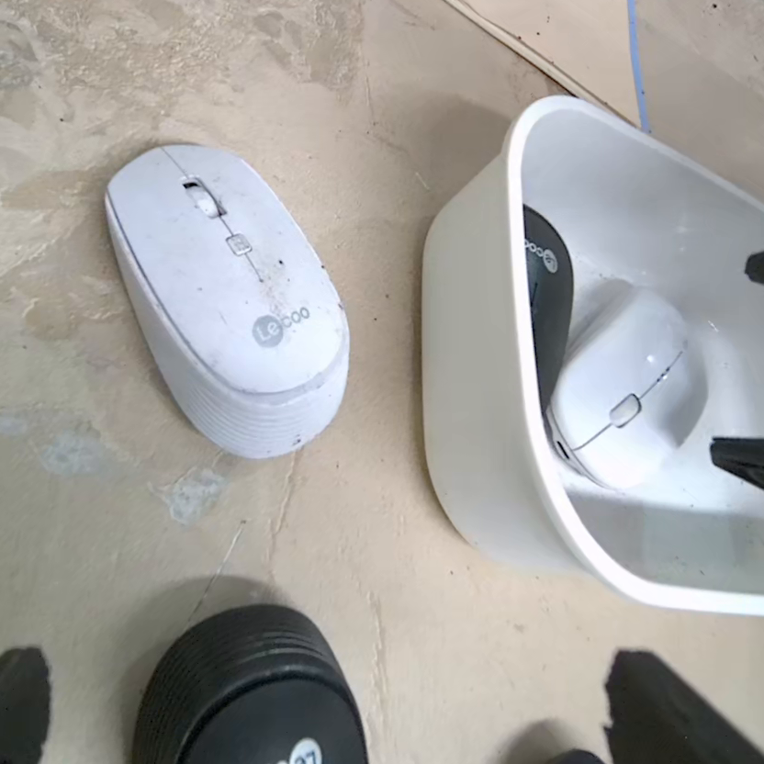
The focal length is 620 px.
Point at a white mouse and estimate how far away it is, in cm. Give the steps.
Pixel: (238, 307)
Edge pixels: (157, 149), (304, 443)
Size in pixels = sqrt((304 - 157)^2 + (443 - 149)^2) = 329 px
Actual size: about 9.7 cm
Distance from the camera = focal length * actual size / size in pixels = 620 * 9.7 / 329 = 18.3 cm
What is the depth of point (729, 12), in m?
0.528
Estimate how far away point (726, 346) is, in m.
0.345
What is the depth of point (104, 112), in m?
0.205
